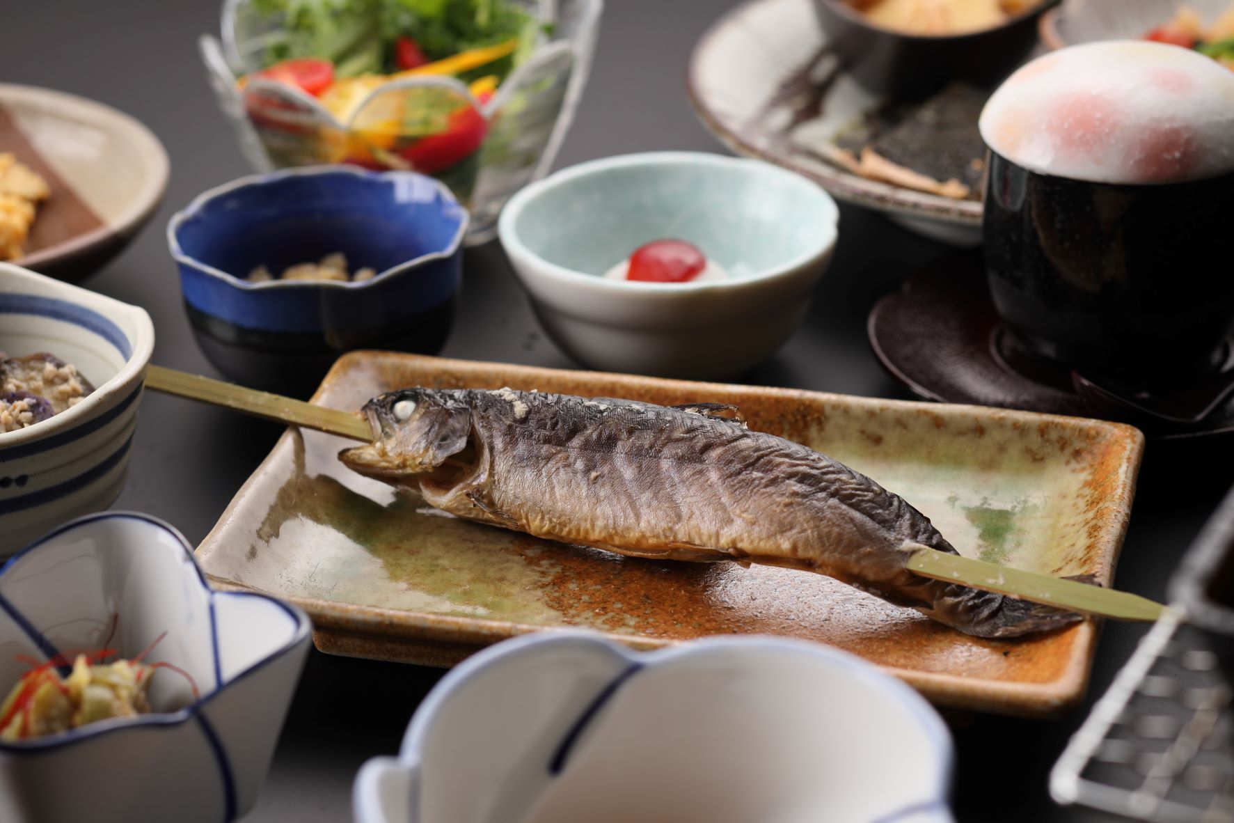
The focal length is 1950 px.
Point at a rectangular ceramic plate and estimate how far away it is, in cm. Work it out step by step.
Pixel: (649, 604)
Edge pixels: (205, 544), (1116, 537)
Size in pixels = sqrt((1116 - 205)**2 + (544 - 537)**2) = 911 px
Real size ~ 21.1 cm
Depth = focal length * real size / size in pixels = 1950 * 21.1 / 911 = 45.2 cm
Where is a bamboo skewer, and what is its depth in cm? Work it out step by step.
Pixel: (923, 558)
Edge pixels: (146, 373), (1168, 610)
Size in pixels = sqrt((1168 - 146)**2 + (610 - 373)**2) = 1049 px
Real size ~ 22.6 cm
Depth = focal length * real size / size in pixels = 1950 * 22.6 / 1049 = 42.0 cm
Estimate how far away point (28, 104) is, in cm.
61.6
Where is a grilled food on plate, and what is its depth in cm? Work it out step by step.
Pixel: (667, 494)
Edge pixels: (364, 407), (1074, 617)
Size in pixels = sqrt((1074 - 364)**2 + (617 - 407)**2) = 740 px
Real size ~ 16.9 cm
Depth = focal length * real size / size in pixels = 1950 * 16.9 / 740 = 44.5 cm
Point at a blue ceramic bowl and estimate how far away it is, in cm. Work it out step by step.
Pixel: (310, 233)
Edge pixels: (182, 290), (461, 246)
Size in pixels = sqrt((461 - 182)**2 + (290 - 246)**2) = 282 px
Real size ~ 7.5 cm
Depth = focal length * real size / size in pixels = 1950 * 7.5 / 282 = 51.9 cm
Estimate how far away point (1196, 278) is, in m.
0.473
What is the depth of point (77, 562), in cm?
38.8
